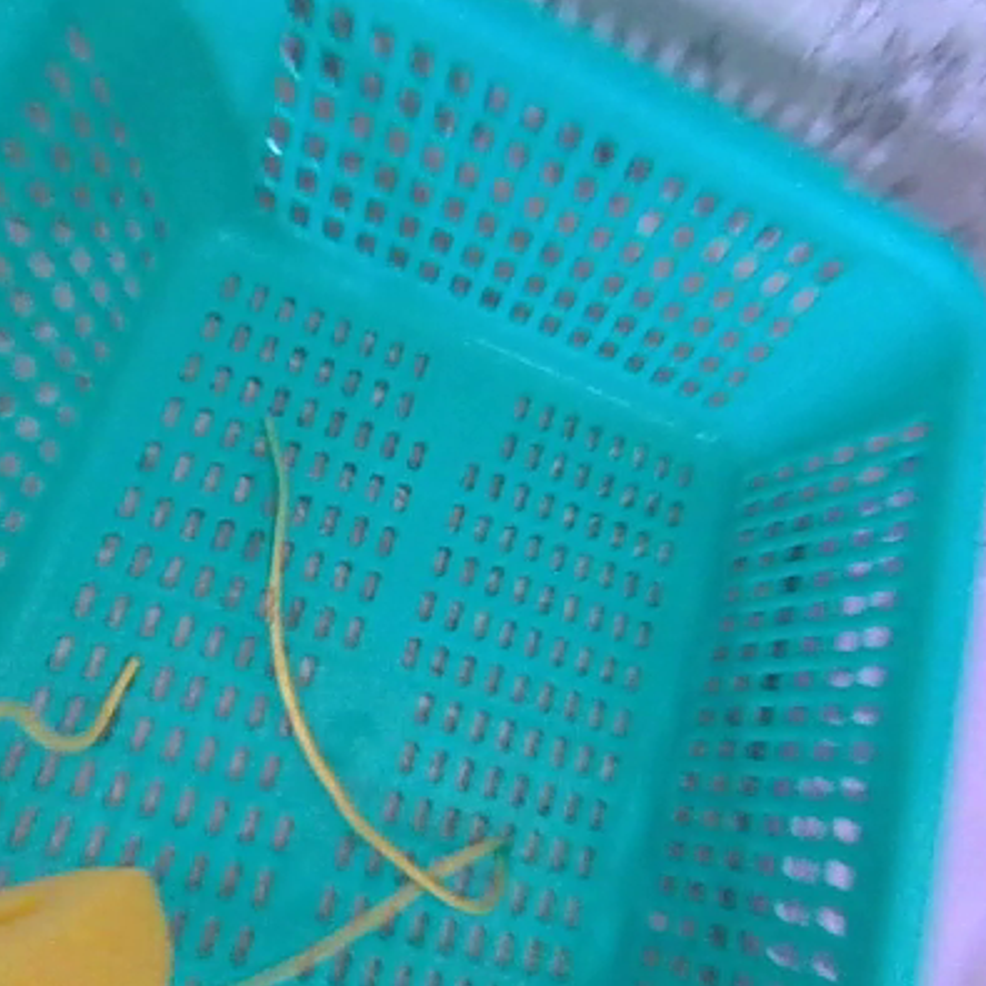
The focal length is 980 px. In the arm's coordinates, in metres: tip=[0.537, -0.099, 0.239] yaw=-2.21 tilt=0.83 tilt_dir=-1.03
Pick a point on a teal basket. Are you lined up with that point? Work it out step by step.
Teal basket: pixel (627, 400)
Where the gripper would land if it went straight down: (358, 883)
Offset right in the picture: about 0.078 m
Offset up in the picture: about 0.161 m
Picture right, in the arm's axes = (cos(yaw), sin(yaw)) = (cos(-2.21), sin(-2.21)) = (-0.597, -0.803)
Picture up, in the arm's axes = (-sin(yaw), cos(yaw)) = (0.803, -0.597)
Move = offset right * picture right + offset up * picture up = 0.078 * (-0.597, -0.803) + 0.161 * (0.803, -0.597) = (0.083, -0.159) m
Goal = tip + move = (0.537, -0.099) + (0.083, -0.159) = (0.620, -0.258) m
Length of the move = sqrt(0.083^2 + (-0.159)^2) = 0.179 m
Lined up (within 0.02 m)? 0.179 >= 0.02, so no
